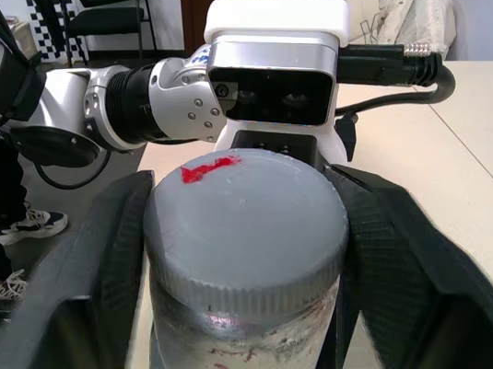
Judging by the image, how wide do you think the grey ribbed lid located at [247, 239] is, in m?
0.044 m, roughly.
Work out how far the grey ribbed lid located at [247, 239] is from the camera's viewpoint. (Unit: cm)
Looks like 7.6 cm.
